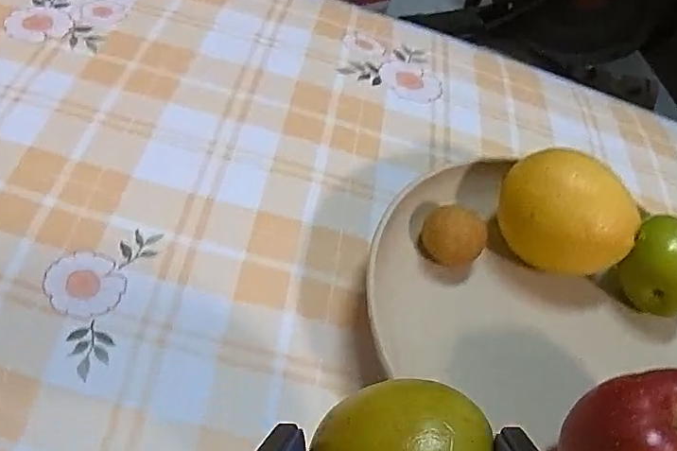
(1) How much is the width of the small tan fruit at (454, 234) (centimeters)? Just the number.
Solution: 2.8
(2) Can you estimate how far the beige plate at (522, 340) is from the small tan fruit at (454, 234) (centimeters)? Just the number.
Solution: 5.3
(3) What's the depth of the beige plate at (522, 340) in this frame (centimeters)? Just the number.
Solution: 29.1
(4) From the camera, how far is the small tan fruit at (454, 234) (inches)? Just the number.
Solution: 11.4
